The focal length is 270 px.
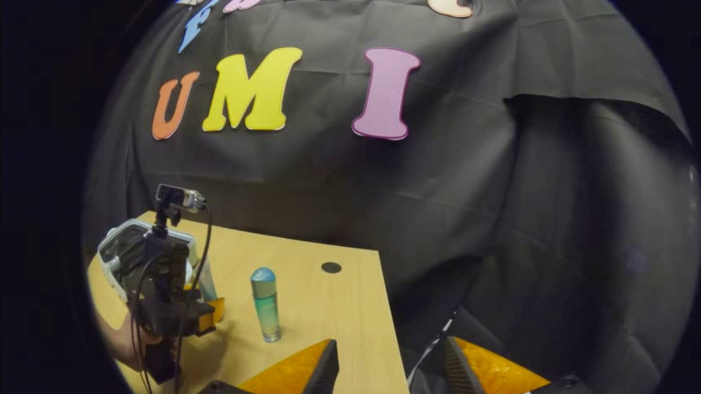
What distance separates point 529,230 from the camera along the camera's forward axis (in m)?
0.587

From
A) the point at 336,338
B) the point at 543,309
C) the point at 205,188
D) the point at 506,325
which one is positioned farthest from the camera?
the point at 205,188

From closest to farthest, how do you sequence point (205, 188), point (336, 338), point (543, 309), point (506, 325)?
point (336, 338), point (543, 309), point (506, 325), point (205, 188)

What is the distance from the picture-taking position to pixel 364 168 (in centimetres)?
70.8

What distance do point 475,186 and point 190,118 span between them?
0.959 metres

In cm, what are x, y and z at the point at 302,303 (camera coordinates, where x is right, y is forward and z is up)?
(-9.9, 45.4, -22.8)

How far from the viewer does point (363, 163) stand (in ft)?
2.312

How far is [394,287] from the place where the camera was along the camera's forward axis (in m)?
0.788

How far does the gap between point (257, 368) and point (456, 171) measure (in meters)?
0.721

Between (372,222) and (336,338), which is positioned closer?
(336,338)

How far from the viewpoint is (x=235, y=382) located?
0.778ft

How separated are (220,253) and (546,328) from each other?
895 millimetres

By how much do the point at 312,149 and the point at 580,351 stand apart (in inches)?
36.70

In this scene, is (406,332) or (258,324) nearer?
(258,324)

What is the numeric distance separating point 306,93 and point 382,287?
0.618 meters

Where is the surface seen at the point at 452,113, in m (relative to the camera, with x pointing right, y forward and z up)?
(0.285, 0.680, 0.288)

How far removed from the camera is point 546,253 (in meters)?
0.512

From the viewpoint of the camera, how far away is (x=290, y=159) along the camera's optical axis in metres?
0.711

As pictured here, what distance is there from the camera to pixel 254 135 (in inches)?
28.29

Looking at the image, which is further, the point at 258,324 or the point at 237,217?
the point at 237,217

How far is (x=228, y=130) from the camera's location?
727mm

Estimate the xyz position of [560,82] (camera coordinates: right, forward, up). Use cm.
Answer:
(55.7, 47.4, 40.5)

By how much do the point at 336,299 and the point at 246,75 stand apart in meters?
0.785
